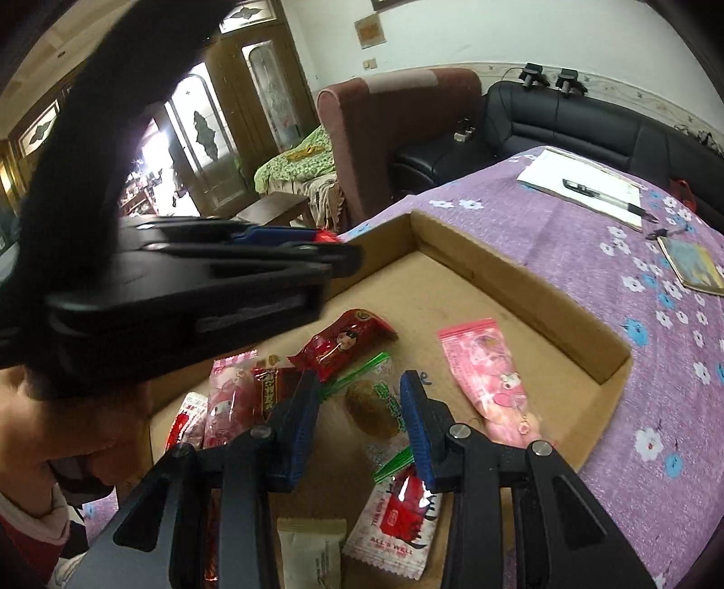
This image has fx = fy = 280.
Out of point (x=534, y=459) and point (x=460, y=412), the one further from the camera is point (x=460, y=412).
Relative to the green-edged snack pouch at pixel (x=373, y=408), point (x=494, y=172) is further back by 187 millimeters.
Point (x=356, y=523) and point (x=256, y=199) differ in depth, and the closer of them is point (x=356, y=523).
